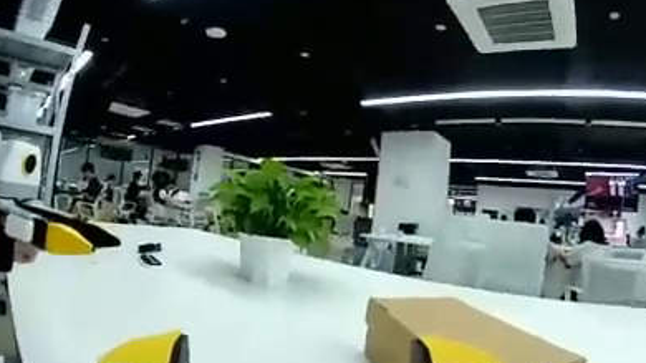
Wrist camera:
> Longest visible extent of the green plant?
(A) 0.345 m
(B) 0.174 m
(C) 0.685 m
(A) 0.345 m
